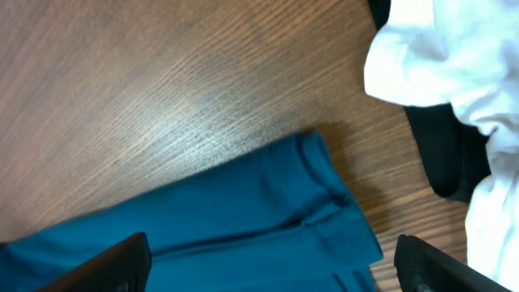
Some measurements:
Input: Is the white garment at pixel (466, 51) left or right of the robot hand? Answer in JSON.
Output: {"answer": "right"}
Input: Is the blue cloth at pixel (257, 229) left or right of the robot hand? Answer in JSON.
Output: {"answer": "left"}
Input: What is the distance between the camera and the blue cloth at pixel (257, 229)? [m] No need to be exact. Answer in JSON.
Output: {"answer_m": 0.22}
